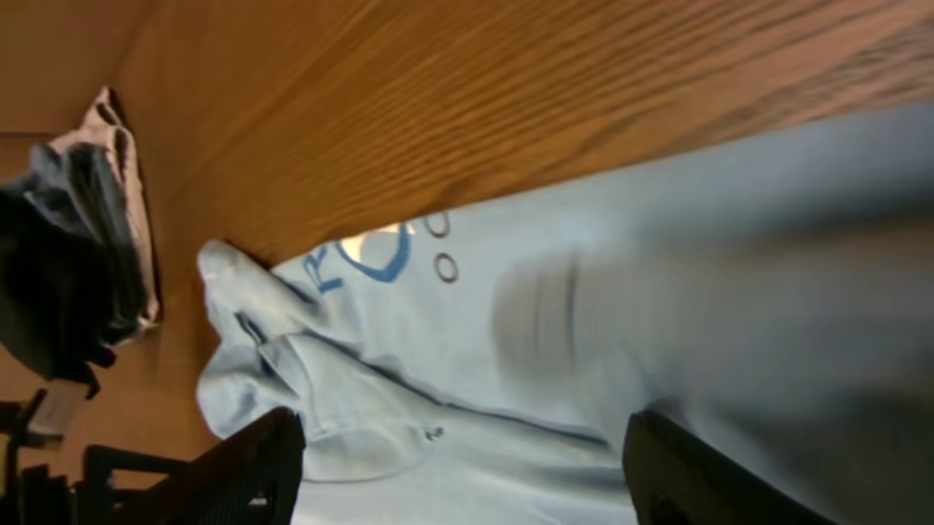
Centering the tool tip on the white garment at pixel (666, 285) calls for a sideways translation of 6.2cm right.
The vertical component of the white garment at pixel (666, 285)'s offset from the gripper axis, in the wrist image, is 0.4cm up.
The approach-axis offset between the TCP and the white garment at pixel (666, 285) is 5.8cm.
